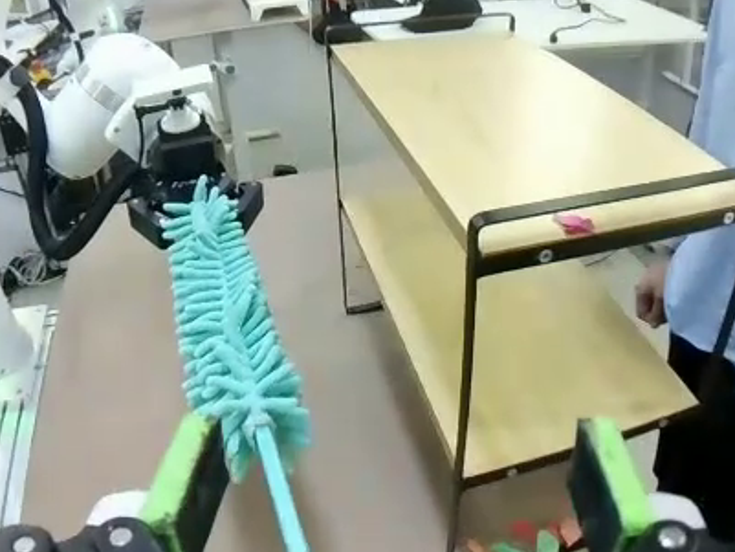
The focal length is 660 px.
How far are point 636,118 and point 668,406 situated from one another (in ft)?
0.723

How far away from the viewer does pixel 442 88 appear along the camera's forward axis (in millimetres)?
518

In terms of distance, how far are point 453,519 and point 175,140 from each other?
16.51 inches

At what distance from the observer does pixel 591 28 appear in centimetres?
191.7

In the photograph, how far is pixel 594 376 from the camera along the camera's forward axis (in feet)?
1.642

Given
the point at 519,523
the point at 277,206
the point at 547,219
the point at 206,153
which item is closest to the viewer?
the point at 547,219

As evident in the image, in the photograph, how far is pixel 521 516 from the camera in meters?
0.578

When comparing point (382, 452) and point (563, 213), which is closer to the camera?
point (563, 213)

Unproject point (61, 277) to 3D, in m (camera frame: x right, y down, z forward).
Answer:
(-1.244, 0.022, 2.507)

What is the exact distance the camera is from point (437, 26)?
190.2cm

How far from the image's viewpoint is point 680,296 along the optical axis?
29.62 inches

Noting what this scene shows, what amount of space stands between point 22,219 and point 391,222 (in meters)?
2.217

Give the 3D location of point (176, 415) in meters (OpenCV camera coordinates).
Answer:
(-0.209, 0.156, 0.703)

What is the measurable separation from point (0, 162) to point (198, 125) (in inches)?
81.13

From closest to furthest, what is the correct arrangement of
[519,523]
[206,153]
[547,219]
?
1. [547,219]
2. [519,523]
3. [206,153]

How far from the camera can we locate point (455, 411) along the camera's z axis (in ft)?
1.579

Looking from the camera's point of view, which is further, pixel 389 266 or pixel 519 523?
pixel 389 266

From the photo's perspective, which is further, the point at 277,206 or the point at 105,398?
the point at 277,206

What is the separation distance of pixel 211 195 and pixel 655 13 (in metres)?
2.123

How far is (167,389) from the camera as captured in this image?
0.737 metres

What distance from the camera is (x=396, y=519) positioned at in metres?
0.586

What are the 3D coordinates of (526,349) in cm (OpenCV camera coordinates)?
(13.0, 6.1, 53.0)

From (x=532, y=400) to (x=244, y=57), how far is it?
215.8 cm
